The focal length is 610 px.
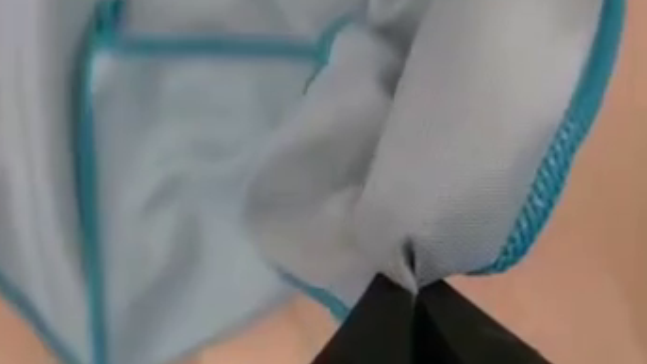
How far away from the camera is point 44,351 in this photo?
0.262m

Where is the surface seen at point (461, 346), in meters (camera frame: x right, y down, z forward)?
(0.018, 0.021, 0.076)

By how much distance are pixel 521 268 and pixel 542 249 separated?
0.013 meters

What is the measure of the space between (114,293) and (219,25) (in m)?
0.117

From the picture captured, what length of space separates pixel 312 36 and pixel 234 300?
4.53 inches

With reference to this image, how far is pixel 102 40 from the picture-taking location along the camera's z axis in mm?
245

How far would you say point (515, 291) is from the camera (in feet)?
0.905

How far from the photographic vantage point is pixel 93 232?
249 millimetres

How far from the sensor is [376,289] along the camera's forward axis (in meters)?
0.094

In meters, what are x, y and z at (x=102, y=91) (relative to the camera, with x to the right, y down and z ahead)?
(-0.086, -0.035, 0.247)

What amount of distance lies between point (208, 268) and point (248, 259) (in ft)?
0.055

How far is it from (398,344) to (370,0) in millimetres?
204

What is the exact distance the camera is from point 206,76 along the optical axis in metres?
0.255

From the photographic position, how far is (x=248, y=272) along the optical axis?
10.20 inches

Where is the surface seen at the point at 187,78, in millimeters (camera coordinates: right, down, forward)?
(-54, -42, 254)

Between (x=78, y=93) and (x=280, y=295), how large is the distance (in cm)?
11.5

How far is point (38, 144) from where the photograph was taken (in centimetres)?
24.3

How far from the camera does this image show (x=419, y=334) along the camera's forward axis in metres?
0.089
